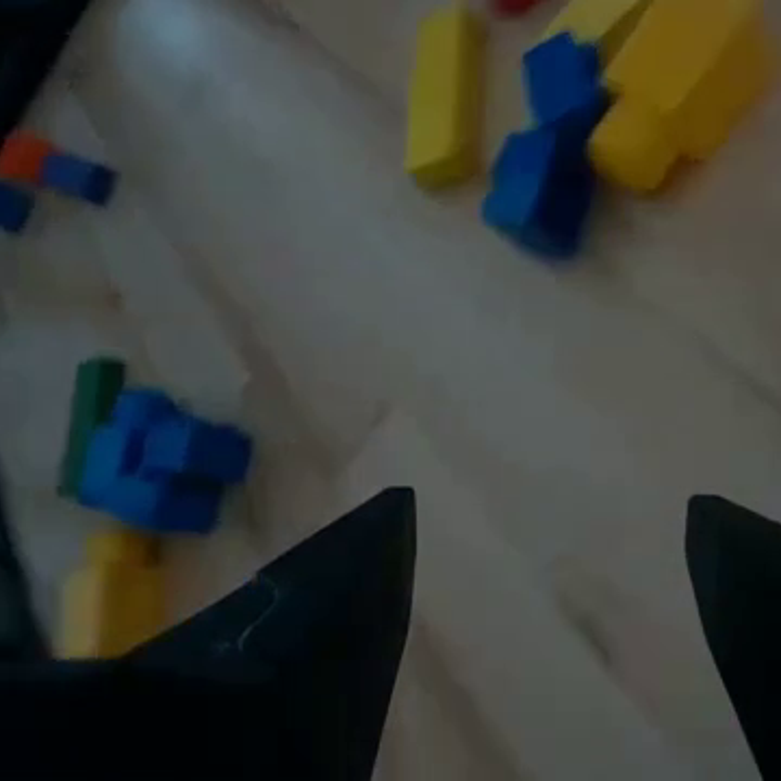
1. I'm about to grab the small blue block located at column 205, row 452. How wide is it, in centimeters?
2.4 cm
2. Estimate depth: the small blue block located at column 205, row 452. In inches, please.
11.8 in
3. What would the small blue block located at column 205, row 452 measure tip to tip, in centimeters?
4.4 cm
